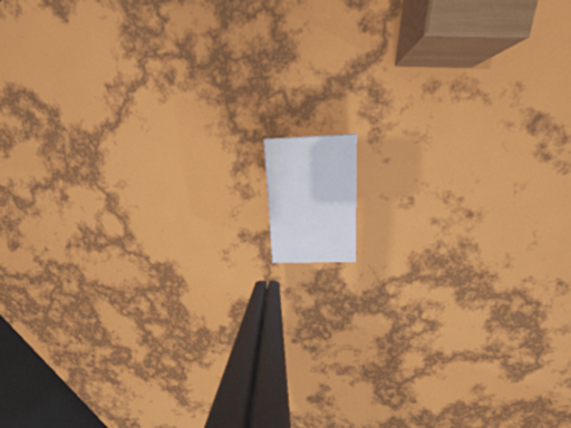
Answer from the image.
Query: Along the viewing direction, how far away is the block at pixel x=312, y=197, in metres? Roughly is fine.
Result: From the viewpoint of this photo, the block at pixel x=312, y=197 is 0.13 m away.
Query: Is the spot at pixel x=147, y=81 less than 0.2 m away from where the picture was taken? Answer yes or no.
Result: yes
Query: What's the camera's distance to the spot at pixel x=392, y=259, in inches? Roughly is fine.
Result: The camera is separated from the spot at pixel x=392, y=259 by 6 in.
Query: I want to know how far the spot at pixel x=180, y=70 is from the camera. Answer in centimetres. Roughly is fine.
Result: From the lens, the spot at pixel x=180, y=70 is about 15 cm away.
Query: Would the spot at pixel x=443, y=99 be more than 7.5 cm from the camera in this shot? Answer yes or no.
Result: yes
